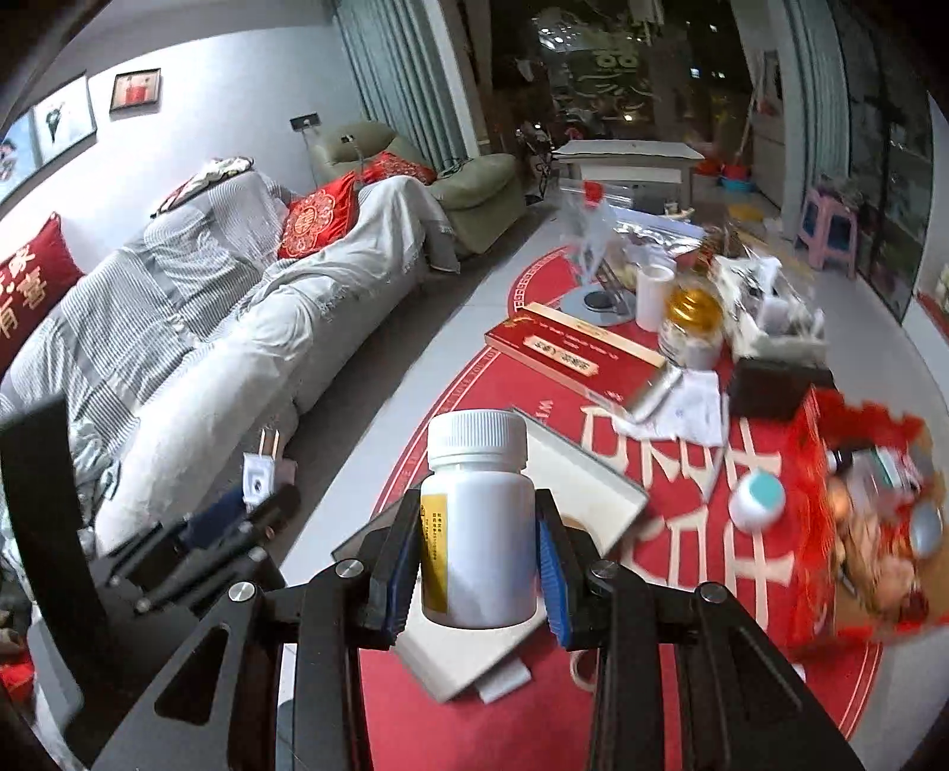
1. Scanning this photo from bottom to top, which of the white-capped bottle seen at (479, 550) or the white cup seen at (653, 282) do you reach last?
The white cup
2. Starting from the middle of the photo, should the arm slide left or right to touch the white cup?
Right
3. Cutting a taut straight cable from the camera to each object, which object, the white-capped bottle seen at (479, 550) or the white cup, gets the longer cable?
The white cup
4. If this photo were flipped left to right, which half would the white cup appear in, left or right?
Left
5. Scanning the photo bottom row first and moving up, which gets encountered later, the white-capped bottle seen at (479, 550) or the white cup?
The white cup
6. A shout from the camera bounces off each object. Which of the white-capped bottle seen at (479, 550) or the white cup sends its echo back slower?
The white cup
